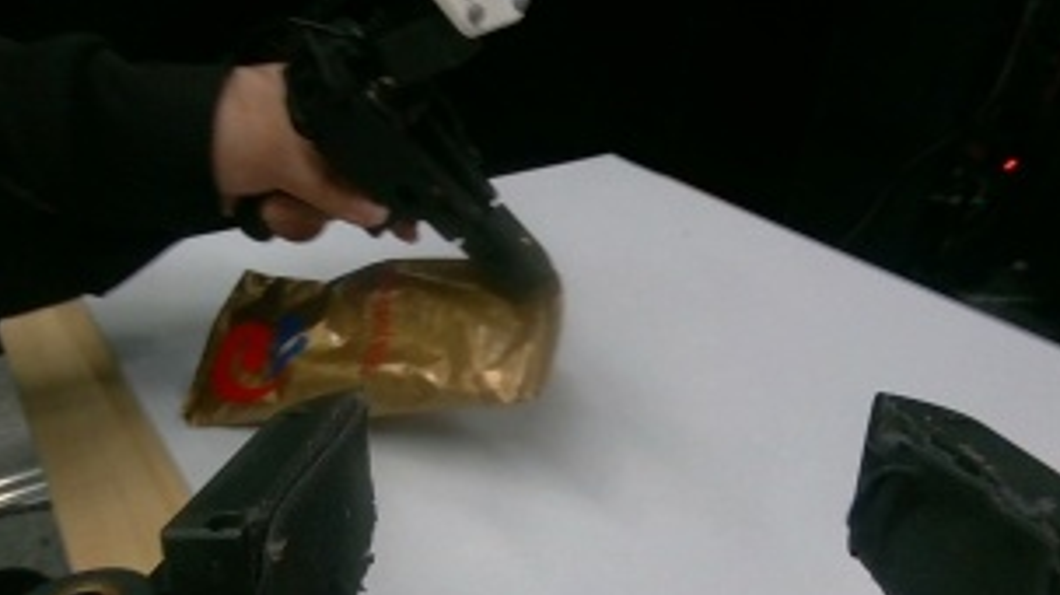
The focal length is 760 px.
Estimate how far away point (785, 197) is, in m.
1.652
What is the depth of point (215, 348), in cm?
38.9
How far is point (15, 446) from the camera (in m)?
1.268
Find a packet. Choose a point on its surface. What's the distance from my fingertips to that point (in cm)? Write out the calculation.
Where the fingertips would meet: at (597, 453), depth ≈ 11.2 cm
Packet: at (376, 341), depth ≈ 35.3 cm
Ahead = object depth - fingertip depth = 35.3 - 11.2 = 24.1 cm
Right of the fingertips ≈ -8.4 cm
Down from the fingertips ≈ -3.8 cm
Total distance = √(ahead² + right² + down²) = √(24.1² + (-8.4)² + (-3.8)²) = 25.8 cm
